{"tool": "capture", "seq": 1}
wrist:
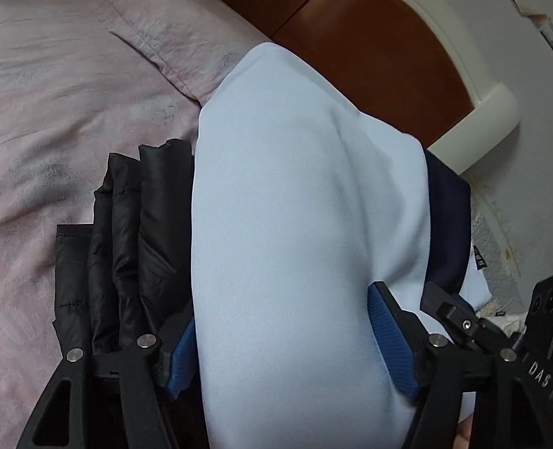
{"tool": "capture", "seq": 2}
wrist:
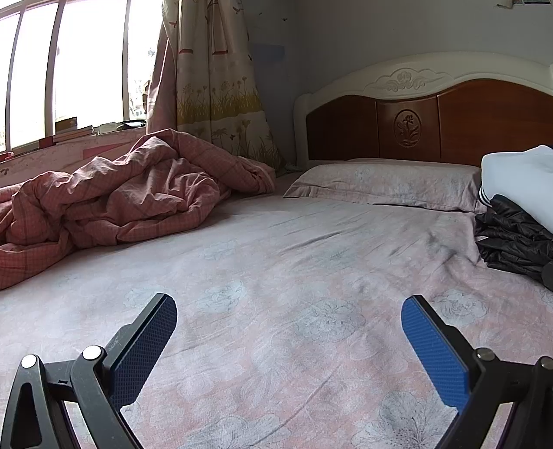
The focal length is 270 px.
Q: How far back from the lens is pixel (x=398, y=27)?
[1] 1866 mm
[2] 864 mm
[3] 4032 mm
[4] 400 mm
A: 2
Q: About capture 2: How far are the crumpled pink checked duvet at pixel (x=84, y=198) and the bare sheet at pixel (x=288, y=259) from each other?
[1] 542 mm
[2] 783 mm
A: 1
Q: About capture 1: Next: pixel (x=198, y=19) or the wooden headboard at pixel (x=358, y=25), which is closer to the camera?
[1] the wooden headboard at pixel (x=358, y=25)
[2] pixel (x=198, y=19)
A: 2
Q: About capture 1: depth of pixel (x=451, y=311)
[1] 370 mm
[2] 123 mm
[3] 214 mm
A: 2
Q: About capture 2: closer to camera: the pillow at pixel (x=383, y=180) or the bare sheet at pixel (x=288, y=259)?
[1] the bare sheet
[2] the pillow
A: 1
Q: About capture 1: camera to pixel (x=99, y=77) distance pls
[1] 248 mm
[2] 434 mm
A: 1
